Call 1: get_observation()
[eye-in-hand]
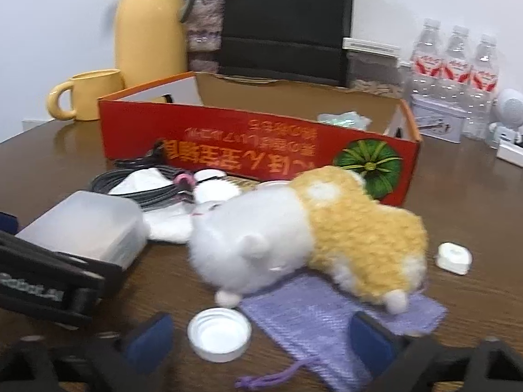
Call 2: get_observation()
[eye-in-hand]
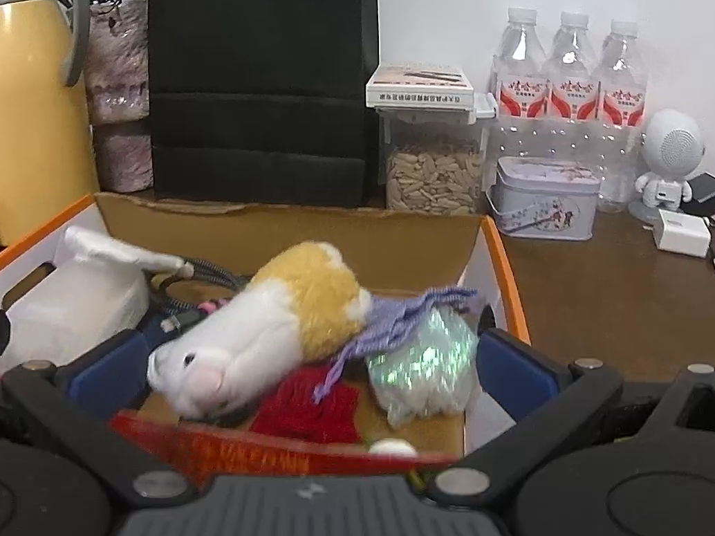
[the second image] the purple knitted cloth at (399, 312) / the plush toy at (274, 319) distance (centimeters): 7
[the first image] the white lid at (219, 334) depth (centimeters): 17
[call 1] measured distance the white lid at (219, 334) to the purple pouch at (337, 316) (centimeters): 7
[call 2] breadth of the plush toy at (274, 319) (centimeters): 5
